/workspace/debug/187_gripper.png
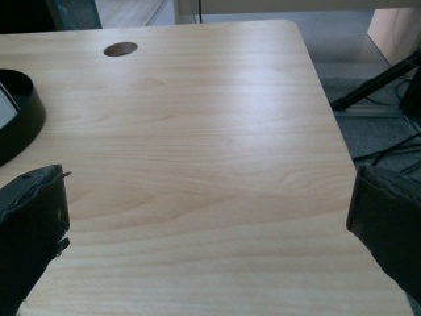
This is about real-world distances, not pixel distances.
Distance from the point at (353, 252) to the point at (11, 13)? I get 152 cm.
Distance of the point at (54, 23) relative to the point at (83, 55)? Somewhere around 126 cm.
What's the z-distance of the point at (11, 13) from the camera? Looks like 115 cm.
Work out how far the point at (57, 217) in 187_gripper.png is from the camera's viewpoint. Approximately 8 cm.
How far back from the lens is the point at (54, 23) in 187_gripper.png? Depth: 135 cm.
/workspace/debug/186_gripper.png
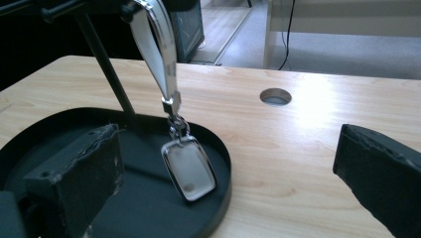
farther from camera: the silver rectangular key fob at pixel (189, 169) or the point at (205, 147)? I think the point at (205, 147).
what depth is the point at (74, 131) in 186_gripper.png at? About 32 cm.
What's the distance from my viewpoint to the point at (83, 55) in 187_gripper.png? Looks like 39 cm.
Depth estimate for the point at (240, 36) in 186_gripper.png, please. Maybe 216 cm.
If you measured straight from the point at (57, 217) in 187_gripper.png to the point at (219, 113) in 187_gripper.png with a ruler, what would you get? Looks like 21 cm.
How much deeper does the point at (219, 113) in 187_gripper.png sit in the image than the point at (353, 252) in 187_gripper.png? Approximately 10 cm.
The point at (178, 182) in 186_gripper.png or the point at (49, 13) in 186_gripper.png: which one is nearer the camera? The point at (49, 13) in 186_gripper.png.
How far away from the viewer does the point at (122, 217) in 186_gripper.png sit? Somewhere near 22 cm.
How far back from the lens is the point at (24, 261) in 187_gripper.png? About 6 cm from the camera.
